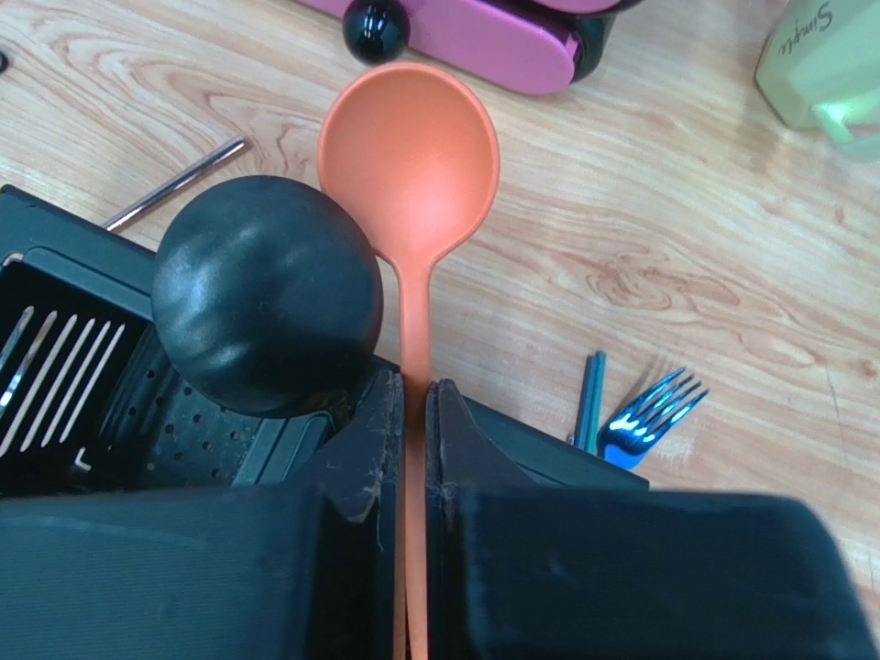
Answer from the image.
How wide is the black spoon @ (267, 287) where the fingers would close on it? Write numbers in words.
Two inches.
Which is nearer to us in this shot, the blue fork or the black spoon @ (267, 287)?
The black spoon.
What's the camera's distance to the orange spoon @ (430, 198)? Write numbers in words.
Five inches.
